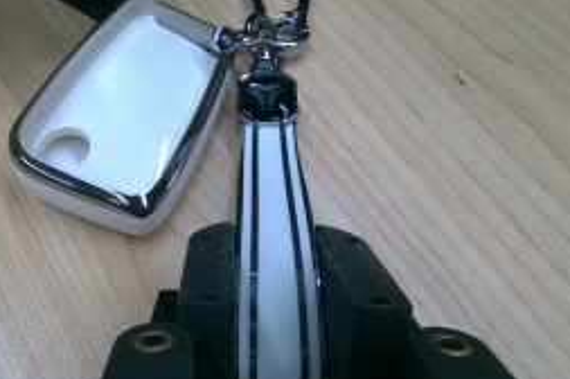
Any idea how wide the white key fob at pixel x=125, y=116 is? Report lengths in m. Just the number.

0.040

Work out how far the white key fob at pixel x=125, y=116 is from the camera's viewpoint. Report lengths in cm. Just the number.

11.9

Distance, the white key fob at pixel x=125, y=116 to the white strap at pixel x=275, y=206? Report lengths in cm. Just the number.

4.8

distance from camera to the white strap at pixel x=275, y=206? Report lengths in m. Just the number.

0.095

